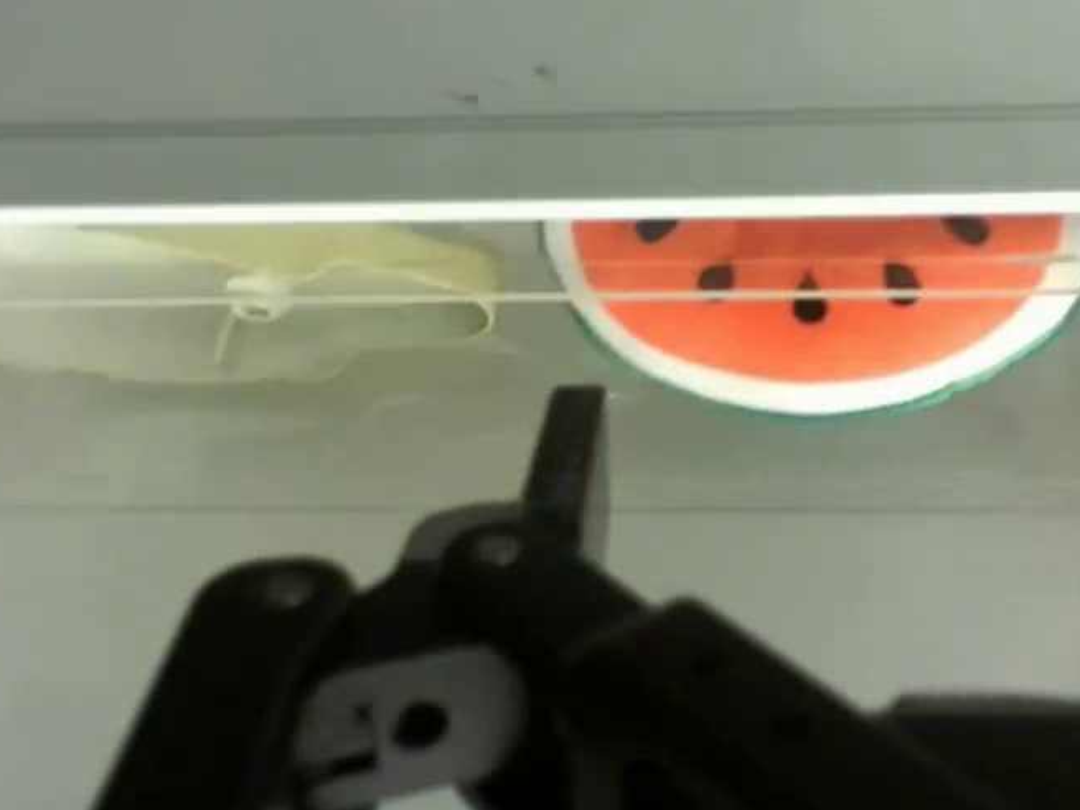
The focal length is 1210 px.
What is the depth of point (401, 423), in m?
0.371
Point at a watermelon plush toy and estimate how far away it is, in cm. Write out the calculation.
Pixel: (795, 315)
Opposite edges: (582, 319), (1066, 313)
Apparent size = sqrt((1066 - 582)^2 + (319 - 313)^2) = 484 px
Actual size ≈ 11.6 cm
Distance from the camera = focal length * actual size / apparent size = 1210 * 11.6 / 484 = 29.0 cm
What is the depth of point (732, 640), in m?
0.095
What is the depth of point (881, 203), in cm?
22.1
